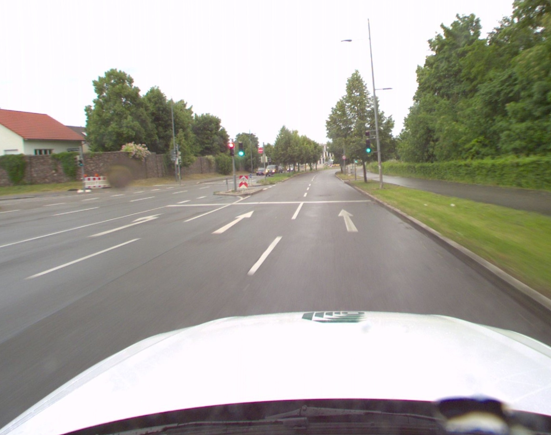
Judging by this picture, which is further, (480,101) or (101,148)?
(101,148)

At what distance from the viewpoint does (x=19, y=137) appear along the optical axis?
46151 millimetres

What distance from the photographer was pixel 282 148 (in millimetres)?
59765

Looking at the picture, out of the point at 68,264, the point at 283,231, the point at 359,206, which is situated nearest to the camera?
the point at 68,264

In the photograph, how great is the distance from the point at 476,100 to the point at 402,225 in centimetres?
2082

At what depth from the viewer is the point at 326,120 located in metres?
31.7

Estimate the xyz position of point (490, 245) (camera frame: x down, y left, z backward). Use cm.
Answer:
(46, -353, -592)

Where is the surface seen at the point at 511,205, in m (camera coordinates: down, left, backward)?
(-0.26, -5.86, -8.78)

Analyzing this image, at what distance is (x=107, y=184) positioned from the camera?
36.7 m

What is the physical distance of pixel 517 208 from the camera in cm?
811

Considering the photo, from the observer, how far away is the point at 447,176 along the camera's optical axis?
24994mm

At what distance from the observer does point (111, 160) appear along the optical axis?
39885 mm

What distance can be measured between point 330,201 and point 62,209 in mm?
10811

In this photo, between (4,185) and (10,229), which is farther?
(4,185)

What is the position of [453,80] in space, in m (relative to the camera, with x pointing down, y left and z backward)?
(-12.19, -16.26, -31.58)

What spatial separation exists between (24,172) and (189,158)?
18.0 m

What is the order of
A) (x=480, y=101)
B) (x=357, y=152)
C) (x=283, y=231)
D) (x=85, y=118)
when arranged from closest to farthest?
(x=283, y=231) → (x=480, y=101) → (x=357, y=152) → (x=85, y=118)

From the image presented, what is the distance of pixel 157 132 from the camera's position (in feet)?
185

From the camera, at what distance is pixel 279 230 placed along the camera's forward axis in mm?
9040

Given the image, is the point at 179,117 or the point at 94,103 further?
the point at 179,117

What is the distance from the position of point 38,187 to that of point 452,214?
3759 cm

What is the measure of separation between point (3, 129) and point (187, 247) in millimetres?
48886

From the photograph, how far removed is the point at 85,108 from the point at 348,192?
4366 cm
